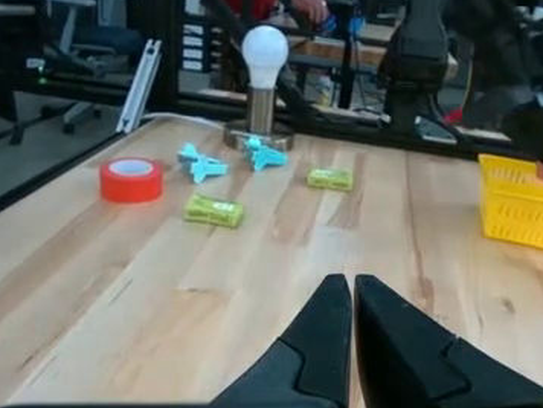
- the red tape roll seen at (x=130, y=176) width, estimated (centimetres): 5.7
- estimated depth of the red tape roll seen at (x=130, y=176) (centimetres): 48.1
